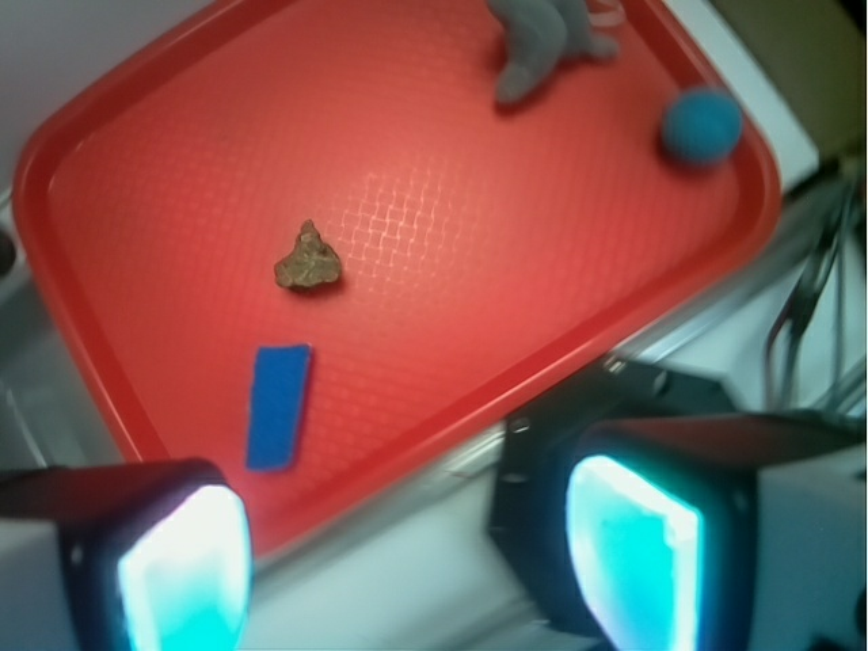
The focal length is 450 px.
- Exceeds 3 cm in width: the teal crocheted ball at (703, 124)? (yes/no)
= yes
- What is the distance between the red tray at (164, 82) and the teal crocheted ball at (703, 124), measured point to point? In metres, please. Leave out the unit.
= 0.326
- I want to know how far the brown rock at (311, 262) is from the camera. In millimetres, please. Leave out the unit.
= 237
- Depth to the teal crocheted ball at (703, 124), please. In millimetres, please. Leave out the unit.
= 232
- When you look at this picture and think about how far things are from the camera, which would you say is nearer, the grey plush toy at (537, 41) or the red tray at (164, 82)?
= grey plush toy
